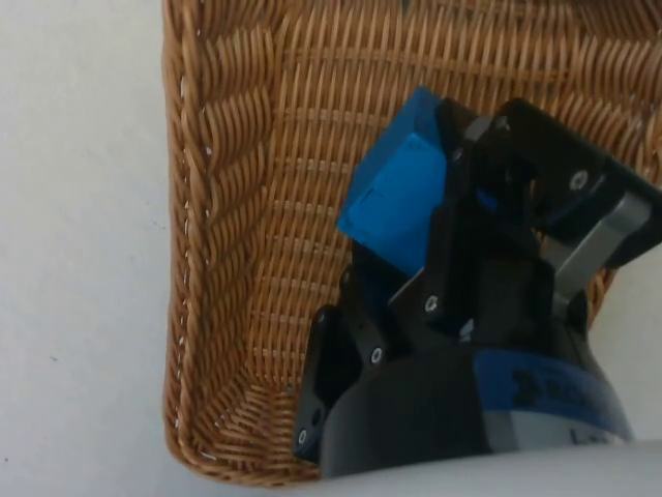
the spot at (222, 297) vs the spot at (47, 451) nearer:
The spot at (222, 297).
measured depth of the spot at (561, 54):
26.5 cm.
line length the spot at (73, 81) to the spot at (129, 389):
20.1 cm.
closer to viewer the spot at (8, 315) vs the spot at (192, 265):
The spot at (192, 265).
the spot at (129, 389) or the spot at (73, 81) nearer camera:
The spot at (73, 81).
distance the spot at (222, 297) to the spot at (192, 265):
4.3 cm.
